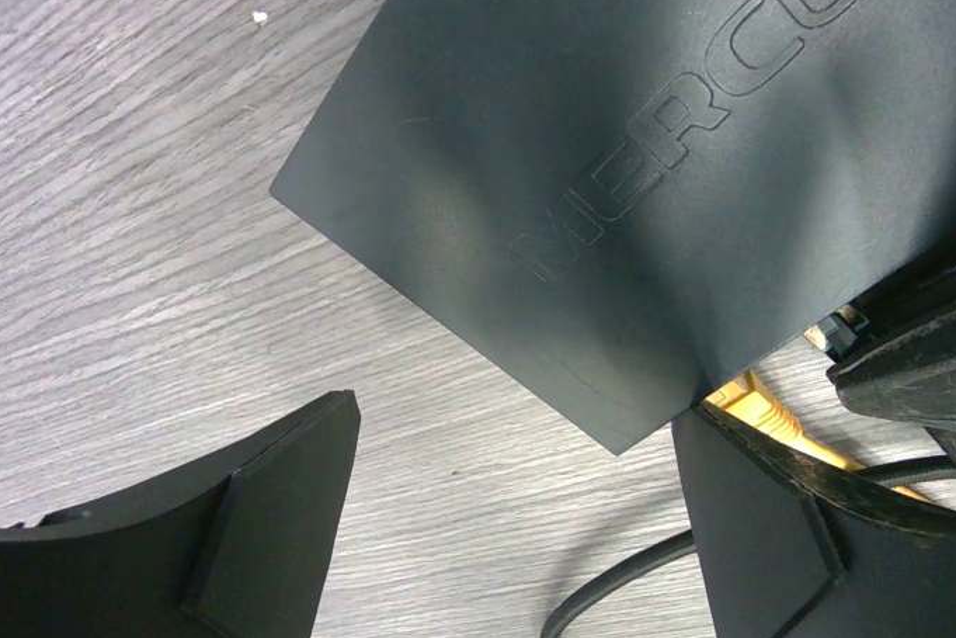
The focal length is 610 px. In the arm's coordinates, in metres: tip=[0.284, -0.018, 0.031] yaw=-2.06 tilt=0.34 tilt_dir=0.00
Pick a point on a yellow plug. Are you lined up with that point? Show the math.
Yellow plug: pixel (744, 398)
Spot straight below the gripper: (524, 354)
Gap right in the image ≈ 0.058 m
Gap up in the image ≈ -0.002 m
Image right, in the arm's axes = (cos(yaw), sin(yaw)) = (cos(-2.06), sin(-2.06)) = (-0.470, -0.883)
Image up, in the arm's axes = (-sin(yaw), cos(yaw)) = (0.883, -0.470)
Move = gap right × image right + gap up × image up = 0.058 × (-0.470, -0.883) + (-0.002) × (0.883, -0.470) = (-0.029, -0.050) m
New position = tip + move = (0.284, -0.018) + (-0.029, -0.050) = (0.255, -0.068) m
Length of the move = √((-0.029)² + (-0.050)²) = 0.058 m
Lined up (within 0.02 m)? 0.058 ≥ 0.02, so no
